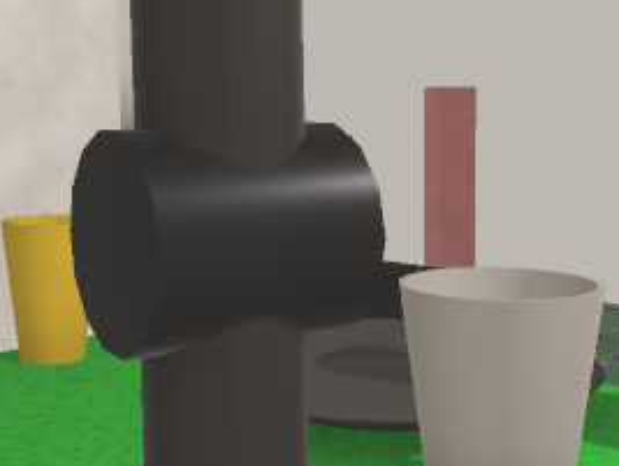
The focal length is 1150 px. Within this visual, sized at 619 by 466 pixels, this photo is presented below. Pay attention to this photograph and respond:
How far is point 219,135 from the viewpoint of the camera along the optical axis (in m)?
0.36

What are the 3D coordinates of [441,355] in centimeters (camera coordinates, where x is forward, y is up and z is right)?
(50.1, -5.2, 5.6)

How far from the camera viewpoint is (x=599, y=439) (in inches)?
24.76

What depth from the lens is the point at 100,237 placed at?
0.38 m

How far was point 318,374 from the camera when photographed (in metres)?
0.74

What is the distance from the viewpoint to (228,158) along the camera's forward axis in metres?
0.36

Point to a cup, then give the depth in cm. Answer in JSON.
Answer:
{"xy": [501, 386], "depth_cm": 49.2}

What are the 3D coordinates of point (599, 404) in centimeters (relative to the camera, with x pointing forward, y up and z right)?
(69.5, -9.9, 16.7)

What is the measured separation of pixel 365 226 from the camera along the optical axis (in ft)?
1.25

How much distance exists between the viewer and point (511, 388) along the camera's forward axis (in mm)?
492

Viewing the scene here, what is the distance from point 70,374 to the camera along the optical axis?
0.75 m
